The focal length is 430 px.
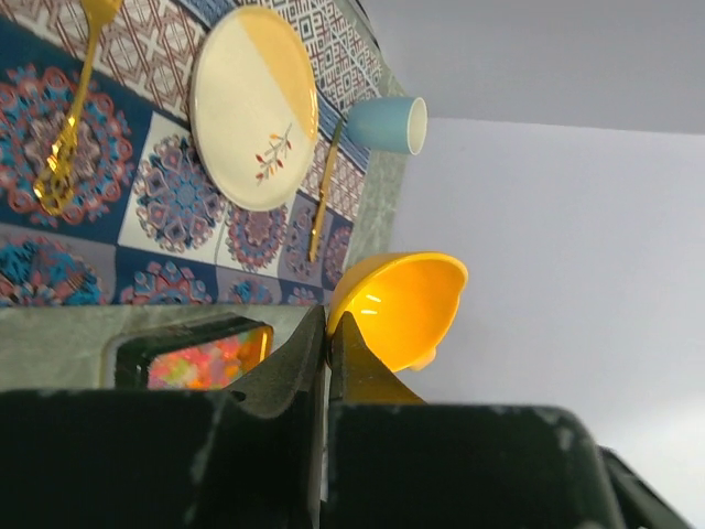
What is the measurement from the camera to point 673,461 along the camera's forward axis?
730 mm

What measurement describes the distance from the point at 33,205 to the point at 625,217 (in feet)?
2.850

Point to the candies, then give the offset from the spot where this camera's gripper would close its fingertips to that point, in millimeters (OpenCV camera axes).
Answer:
[203, 357], offset (-151, 78, 308)

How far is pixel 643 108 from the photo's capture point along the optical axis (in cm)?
70.3

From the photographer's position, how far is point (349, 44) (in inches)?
24.10

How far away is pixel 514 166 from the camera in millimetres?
865

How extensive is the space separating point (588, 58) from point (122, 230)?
64.4 centimetres

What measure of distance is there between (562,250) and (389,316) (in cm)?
75.2

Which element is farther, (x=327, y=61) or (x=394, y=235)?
(x=394, y=235)

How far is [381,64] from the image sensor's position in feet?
2.363

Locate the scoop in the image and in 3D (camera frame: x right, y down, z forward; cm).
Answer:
(402, 303), at (2.1, 1.5, 17.7)

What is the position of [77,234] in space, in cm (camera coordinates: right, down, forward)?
(-20.6, -2.5, 32.2)

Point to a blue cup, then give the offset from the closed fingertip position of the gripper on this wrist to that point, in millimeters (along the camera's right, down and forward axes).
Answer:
(386,121), offset (56, -226, 468)

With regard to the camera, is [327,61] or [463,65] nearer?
[327,61]

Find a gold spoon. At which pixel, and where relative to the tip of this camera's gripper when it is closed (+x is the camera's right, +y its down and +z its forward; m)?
[323, 204], offset (-0.035, -0.109, 0.482)

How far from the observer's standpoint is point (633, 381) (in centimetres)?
76.0

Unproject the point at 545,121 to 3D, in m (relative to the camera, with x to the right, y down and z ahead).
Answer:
(0.380, -0.284, 0.836)

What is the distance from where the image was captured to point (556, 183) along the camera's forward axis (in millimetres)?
831

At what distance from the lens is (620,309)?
0.775 m

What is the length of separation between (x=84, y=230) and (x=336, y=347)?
0.299m
